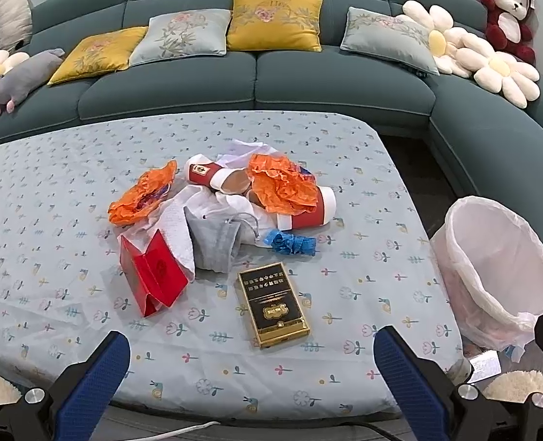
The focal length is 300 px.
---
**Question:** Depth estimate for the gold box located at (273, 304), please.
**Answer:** approx. 318 millimetres

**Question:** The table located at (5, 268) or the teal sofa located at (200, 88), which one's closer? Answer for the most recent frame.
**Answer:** the table

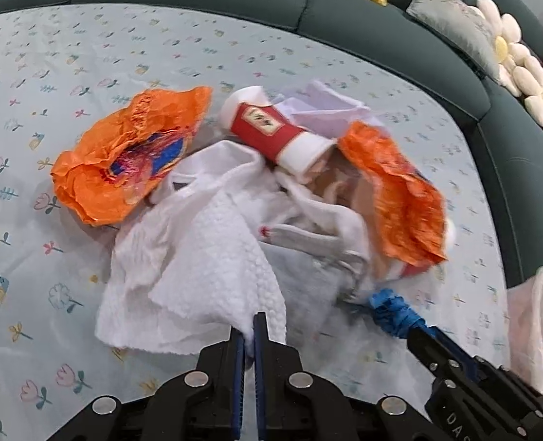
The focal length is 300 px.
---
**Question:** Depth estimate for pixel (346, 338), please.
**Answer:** approx. 198 millimetres

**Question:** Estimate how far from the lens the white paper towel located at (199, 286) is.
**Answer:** approx. 121 millimetres

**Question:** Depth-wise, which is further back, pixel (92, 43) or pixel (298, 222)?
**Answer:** pixel (92, 43)

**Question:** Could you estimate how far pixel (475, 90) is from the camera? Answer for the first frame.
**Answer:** approx. 1047 millimetres

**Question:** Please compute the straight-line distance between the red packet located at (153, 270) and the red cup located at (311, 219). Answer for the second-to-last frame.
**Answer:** approx. 216 millimetres

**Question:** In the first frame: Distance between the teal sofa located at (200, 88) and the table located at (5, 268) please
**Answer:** approx. 857 millimetres

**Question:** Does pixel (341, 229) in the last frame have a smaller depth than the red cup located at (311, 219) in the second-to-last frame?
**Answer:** yep

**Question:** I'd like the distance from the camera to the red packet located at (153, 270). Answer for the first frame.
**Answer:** approx. 349 millimetres

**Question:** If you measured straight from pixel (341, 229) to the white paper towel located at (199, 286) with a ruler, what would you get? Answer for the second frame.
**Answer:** approx. 87 millimetres

